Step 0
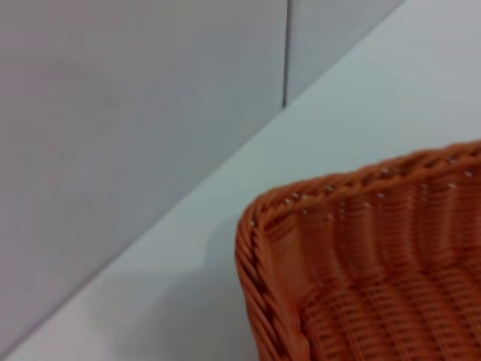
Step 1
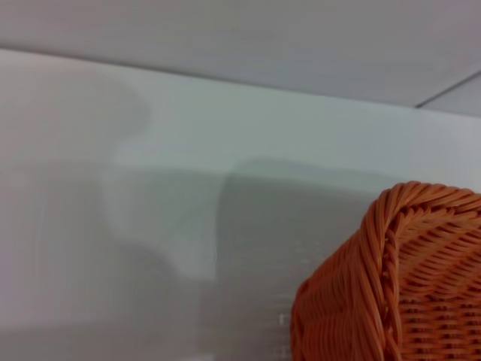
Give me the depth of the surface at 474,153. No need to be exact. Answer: approx. 40 cm
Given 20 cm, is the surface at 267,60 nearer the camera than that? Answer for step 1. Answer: no
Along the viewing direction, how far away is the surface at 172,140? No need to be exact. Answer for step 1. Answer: approx. 28 cm
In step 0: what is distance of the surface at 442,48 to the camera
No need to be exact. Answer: approx. 43 cm
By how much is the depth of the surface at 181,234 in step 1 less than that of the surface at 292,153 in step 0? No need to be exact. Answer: 11 cm
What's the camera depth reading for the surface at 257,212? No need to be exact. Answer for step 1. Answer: approx. 29 cm
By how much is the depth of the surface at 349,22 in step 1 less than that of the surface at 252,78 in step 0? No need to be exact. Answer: 8 cm
